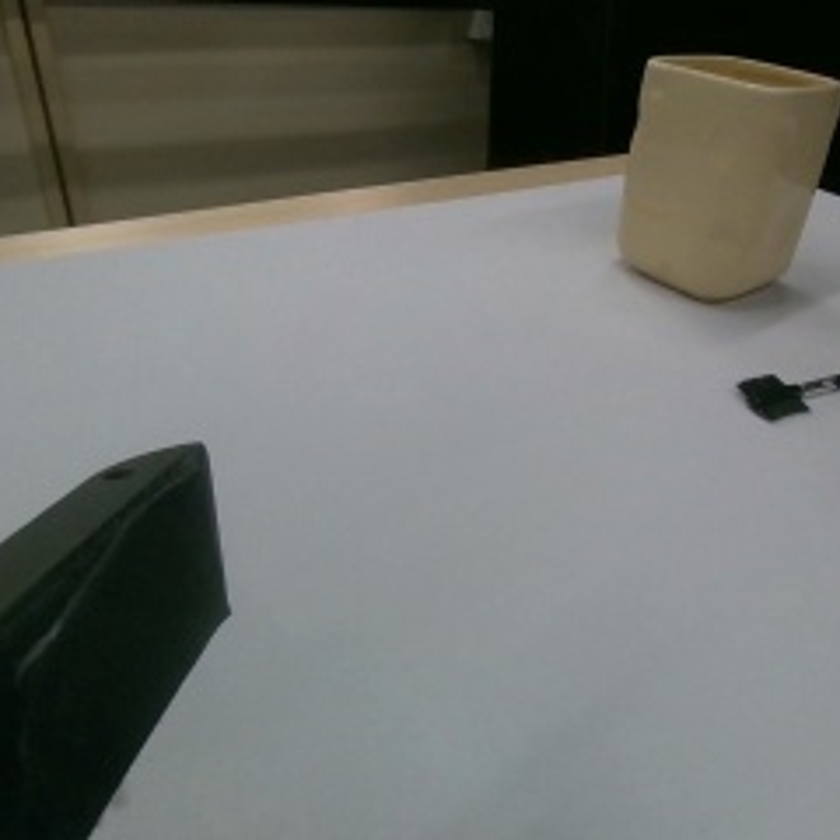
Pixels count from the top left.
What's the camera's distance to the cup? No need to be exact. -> About 0.37 m.
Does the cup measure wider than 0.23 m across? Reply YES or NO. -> NO
